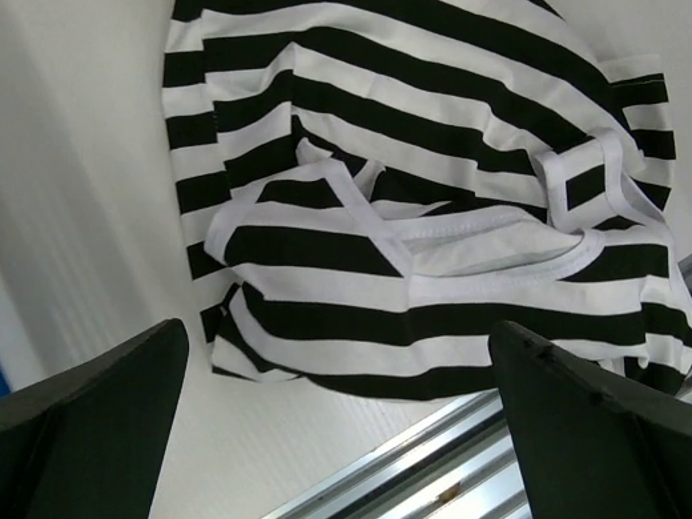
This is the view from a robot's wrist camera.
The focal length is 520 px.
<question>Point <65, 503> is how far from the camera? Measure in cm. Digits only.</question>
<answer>8.6</answer>
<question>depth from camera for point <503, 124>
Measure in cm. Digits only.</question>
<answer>35.1</answer>
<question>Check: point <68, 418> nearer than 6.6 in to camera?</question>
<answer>Yes.</answer>
